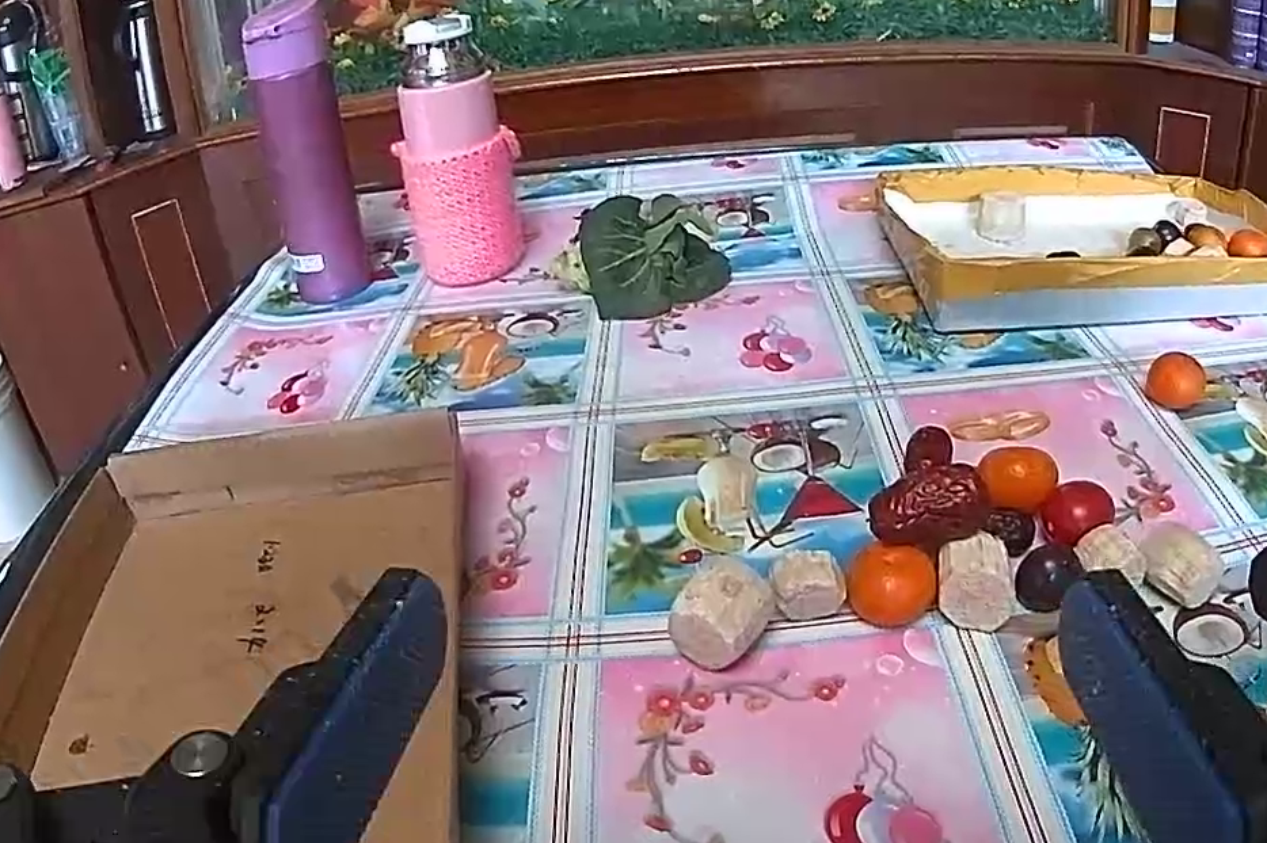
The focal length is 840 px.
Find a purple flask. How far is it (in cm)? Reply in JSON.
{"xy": [286, 39], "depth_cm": 47.2}
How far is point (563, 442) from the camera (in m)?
0.402
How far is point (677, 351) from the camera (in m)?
0.477
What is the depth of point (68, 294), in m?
1.202
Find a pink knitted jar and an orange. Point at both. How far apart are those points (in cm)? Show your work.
Pink knitted jar: at (460, 198), depth ≈ 53.6 cm
Orange: at (890, 578), depth ≈ 28.8 cm
Gap in the image plane ≈ 30.8 cm
Depth gap = 53.6 - 28.8 = 24.8 cm
Distance = √(gap in the image plane² + depth gap²) = √(30.8² + 24.8²) = 39.5 cm
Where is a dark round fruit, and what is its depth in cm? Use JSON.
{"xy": [1047, 571], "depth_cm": 29.2}
